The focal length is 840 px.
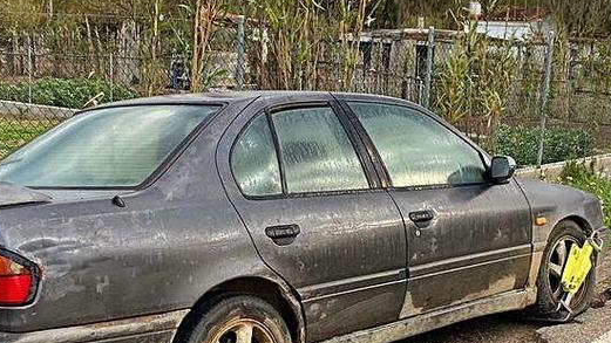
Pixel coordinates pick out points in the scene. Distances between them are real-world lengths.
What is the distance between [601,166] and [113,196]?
11.1 m

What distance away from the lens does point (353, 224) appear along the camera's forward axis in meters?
4.21

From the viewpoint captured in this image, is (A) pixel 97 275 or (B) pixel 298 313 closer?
(A) pixel 97 275

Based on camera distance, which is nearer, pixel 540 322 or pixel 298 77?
pixel 540 322

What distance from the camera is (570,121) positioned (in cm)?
1440

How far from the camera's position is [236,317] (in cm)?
362

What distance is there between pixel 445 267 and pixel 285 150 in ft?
3.95

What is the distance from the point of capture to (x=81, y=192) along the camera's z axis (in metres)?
3.48

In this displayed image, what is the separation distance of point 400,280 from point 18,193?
2.08 meters

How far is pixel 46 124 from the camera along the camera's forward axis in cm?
1317

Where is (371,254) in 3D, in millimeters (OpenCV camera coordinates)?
(329, 420, 4263)

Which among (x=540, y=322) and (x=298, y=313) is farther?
(x=540, y=322)

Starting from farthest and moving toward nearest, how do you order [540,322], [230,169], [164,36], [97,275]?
1. [164,36]
2. [540,322]
3. [230,169]
4. [97,275]

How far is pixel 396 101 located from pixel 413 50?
7.76m

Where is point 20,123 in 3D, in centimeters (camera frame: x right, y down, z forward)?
(-478, -81, 1381)

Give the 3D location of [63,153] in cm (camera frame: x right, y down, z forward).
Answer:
(-119, -9, 407)

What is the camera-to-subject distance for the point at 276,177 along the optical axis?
4038 mm

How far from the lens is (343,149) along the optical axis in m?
4.50

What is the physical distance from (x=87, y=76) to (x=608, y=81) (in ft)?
31.7

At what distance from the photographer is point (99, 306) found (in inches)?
124

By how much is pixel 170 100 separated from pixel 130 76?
6.01 metres

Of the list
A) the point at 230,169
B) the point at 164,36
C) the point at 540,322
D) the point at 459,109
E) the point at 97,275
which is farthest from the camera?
the point at 459,109

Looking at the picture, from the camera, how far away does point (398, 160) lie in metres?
4.76
